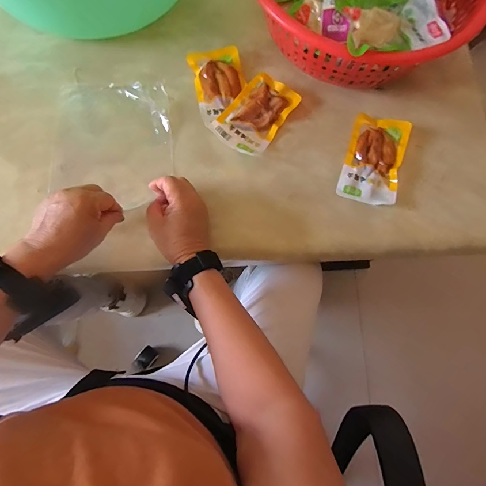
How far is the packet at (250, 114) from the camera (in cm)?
48.0
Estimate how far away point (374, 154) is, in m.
0.464
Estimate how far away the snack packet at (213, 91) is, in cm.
49.5
